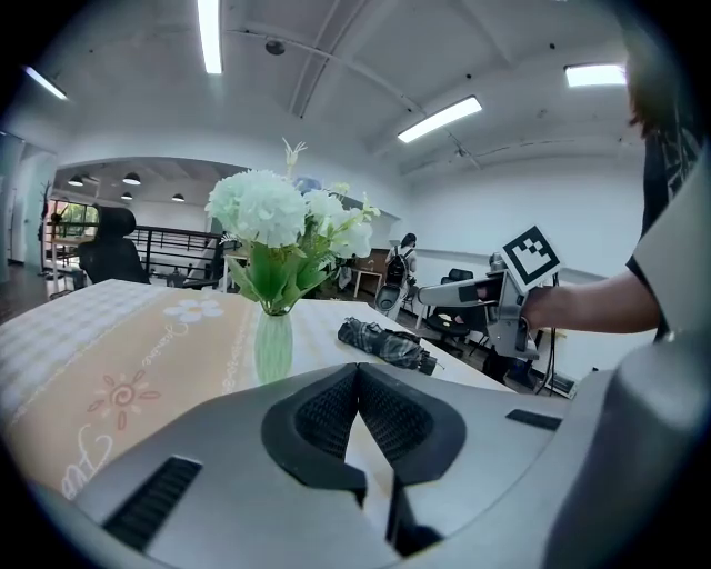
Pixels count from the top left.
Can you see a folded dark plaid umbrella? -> yes
